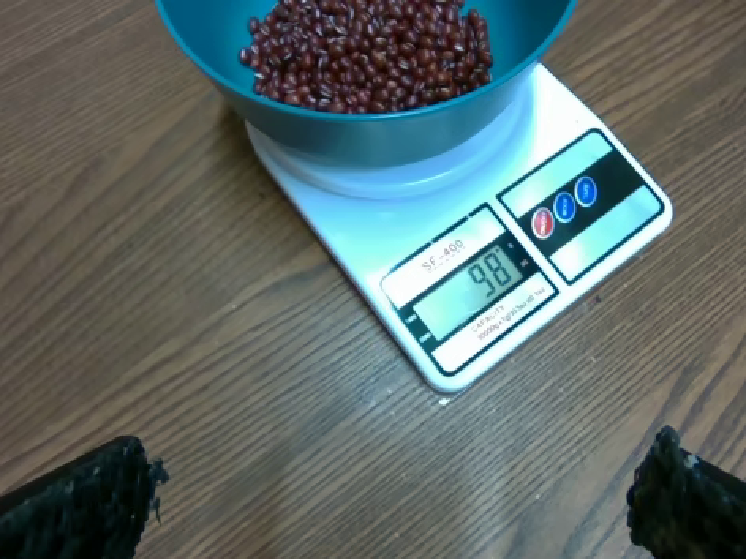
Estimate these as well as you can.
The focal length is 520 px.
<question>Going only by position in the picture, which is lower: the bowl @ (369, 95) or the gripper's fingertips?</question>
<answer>the gripper's fingertips</answer>
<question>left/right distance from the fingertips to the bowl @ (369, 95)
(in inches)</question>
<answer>left: 0.6</answer>
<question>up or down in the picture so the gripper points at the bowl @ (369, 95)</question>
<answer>up</answer>
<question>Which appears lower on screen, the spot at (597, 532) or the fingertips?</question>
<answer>the spot at (597, 532)</answer>
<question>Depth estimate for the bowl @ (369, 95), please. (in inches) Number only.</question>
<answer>9.2</answer>
